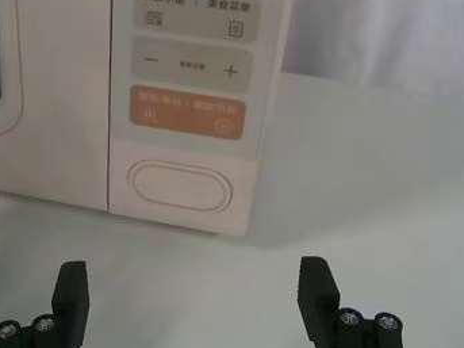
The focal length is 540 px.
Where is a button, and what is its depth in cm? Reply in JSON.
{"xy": [181, 186], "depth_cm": 29.2}
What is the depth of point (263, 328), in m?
0.265
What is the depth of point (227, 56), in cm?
25.2
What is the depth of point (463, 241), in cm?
33.1
